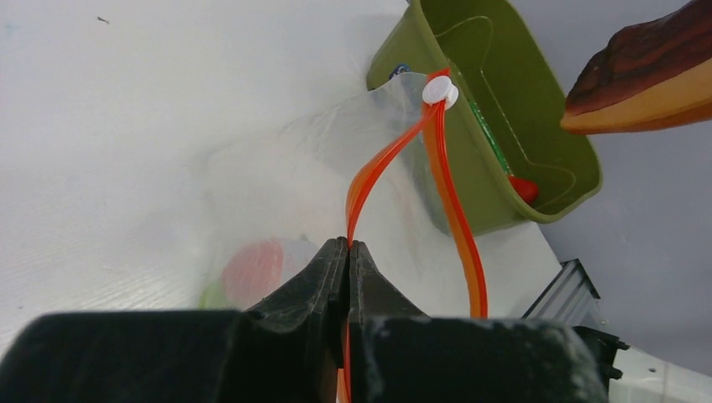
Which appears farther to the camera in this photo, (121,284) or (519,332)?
(121,284)

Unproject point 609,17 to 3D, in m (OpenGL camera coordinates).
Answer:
(0.404, 0.306, -0.585)

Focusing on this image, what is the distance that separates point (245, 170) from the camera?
45.3 centimetres

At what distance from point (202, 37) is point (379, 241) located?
0.367 metres

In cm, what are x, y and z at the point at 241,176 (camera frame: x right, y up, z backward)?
(-14.7, 3.6, -44.6)

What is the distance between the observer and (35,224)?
1.076ft

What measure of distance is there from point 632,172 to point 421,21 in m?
0.485

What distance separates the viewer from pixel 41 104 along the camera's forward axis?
1.186 ft

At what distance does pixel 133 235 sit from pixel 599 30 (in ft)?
2.438

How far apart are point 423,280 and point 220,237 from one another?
0.293 m

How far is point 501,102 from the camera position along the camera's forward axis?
0.691 m

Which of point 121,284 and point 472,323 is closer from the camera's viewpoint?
point 472,323

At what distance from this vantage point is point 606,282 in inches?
29.51

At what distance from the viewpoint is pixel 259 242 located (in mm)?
431

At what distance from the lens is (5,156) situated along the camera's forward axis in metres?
0.333

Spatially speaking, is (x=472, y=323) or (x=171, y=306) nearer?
(x=472, y=323)

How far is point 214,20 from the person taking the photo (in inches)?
19.79
